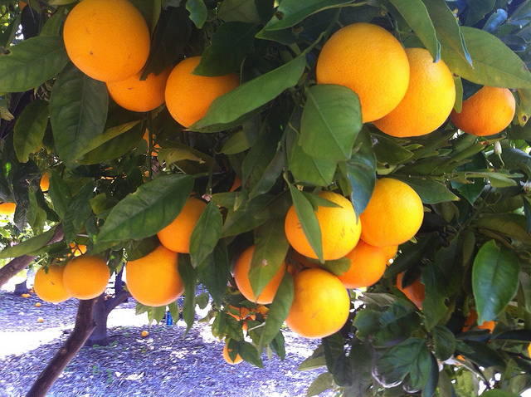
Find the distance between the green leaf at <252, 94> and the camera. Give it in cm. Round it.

about 39 cm

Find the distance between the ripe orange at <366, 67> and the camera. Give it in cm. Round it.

about 41 cm

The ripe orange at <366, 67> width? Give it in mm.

about 78 mm

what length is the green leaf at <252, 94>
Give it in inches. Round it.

about 4 in

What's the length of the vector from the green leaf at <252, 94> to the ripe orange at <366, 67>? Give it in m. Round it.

about 0.10 m

